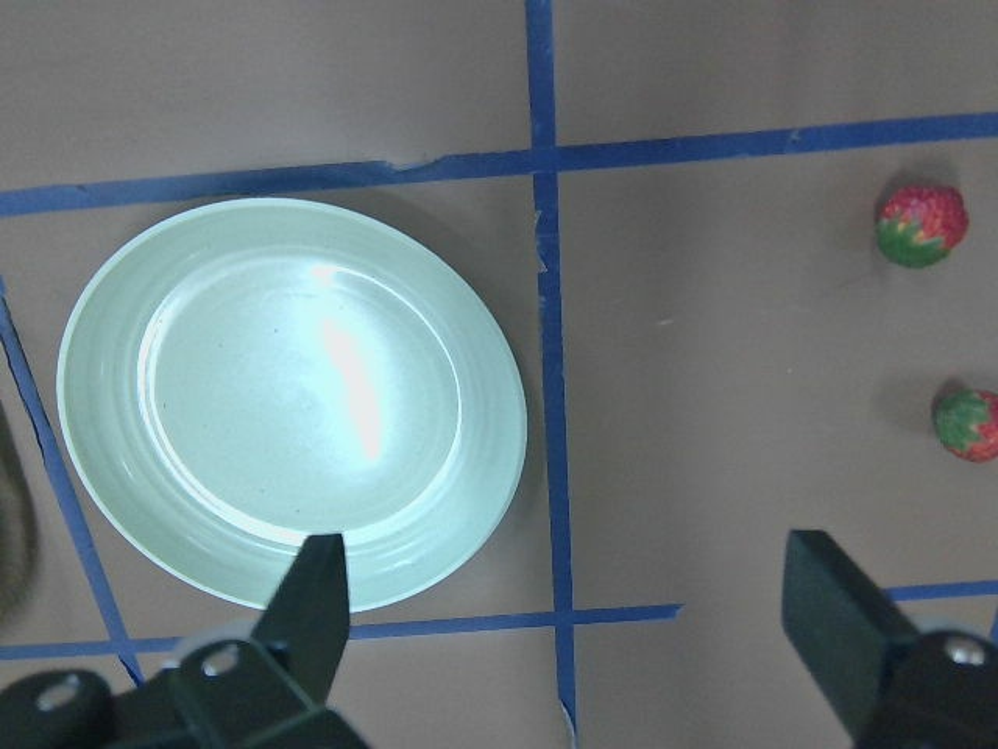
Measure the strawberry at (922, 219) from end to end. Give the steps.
Actual size ≈ 3.1 cm
Edge pixels: (922, 186), (922, 266)
Size in the image = 266 − 186 = 80 px
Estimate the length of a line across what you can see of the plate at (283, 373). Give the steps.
Actual size ≈ 19.5 cm
Edge pixels: (57, 393), (525, 414)
Size in the image = √((525 − 57)² + (414 − 393)²) = 468 px
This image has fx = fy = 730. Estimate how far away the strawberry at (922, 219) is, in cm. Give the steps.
Depth = focal length × actual size ÷ size in the image = 730 × 3.1 ÷ 80 = 28.3 cm
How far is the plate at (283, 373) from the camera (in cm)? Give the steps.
Depth = focal length × actual size ÷ size in the image = 730 × 19.5 ÷ 468 = 30.4 cm
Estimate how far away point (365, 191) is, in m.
0.294
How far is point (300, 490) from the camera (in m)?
0.344
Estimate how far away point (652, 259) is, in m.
0.308
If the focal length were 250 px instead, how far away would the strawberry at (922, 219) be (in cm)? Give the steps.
Depth = focal length × actual size ÷ size in the image = 250 × 3.1 ÷ 80 = 9.7 cm
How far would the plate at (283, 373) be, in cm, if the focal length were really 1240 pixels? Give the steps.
Depth = focal length × actual size ÷ size in the image = 1240 × 19.5 ÷ 468 = 51.7 cm
